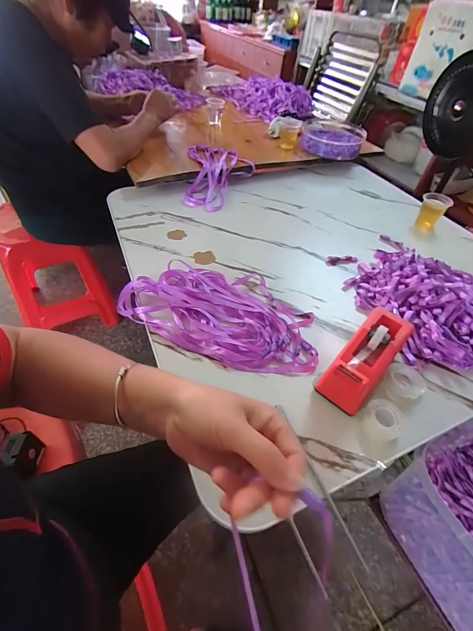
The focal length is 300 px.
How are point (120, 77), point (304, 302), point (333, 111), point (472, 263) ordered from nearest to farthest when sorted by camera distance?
point (304, 302) < point (472, 263) < point (120, 77) < point (333, 111)

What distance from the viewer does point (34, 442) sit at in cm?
71.4

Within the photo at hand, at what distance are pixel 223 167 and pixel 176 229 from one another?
0.910 feet

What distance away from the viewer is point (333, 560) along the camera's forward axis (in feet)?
2.832

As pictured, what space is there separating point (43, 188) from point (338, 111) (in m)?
2.162

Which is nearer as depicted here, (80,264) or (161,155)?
(161,155)

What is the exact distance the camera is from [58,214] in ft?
3.302

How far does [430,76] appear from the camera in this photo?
1.525 metres

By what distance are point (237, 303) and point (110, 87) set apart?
1.315 metres

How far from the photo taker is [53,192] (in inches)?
37.01

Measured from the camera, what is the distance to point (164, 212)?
0.727 meters

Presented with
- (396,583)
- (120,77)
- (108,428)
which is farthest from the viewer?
(120,77)

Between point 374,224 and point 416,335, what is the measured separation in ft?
1.710

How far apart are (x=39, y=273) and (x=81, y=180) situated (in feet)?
3.424

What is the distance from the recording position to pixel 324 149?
95.5 centimetres

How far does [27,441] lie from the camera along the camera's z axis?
0.709 meters

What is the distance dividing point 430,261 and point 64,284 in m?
1.673

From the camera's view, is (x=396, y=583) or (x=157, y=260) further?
(x=396, y=583)

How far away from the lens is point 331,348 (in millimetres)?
484

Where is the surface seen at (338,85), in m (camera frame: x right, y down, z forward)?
(0.750, -1.691, 2.213)

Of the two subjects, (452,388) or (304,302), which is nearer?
(452,388)

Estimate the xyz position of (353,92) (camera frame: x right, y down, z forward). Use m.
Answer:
(0.858, -1.627, 2.203)

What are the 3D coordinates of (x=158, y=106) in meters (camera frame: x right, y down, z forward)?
(-0.240, -0.640, 0.924)
